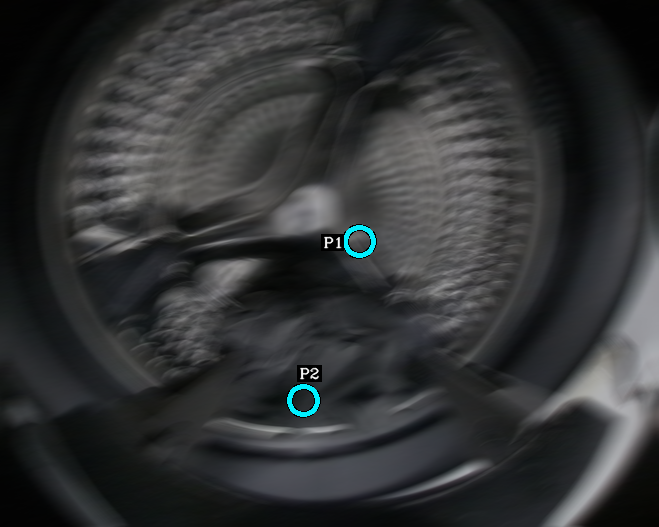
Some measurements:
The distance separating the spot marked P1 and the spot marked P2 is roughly 0.206 metres.
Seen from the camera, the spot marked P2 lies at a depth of 0.115 metres.
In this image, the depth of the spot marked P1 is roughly 0.255 metres.
